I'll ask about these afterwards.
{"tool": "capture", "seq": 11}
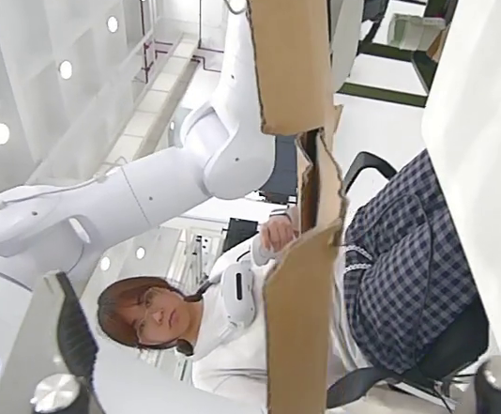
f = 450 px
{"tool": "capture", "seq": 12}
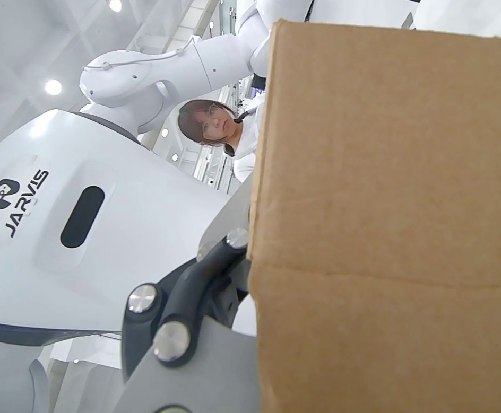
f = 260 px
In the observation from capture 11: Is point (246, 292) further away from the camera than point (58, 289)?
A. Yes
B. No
A
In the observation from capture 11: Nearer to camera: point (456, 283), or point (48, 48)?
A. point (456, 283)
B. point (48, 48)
A
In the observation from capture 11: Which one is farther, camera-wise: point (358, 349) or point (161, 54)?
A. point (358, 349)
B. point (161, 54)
B
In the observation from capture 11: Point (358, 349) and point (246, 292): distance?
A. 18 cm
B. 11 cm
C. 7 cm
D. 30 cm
D
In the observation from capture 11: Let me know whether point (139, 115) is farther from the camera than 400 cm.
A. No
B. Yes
B
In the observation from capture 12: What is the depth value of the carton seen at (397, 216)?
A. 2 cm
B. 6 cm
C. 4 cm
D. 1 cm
B
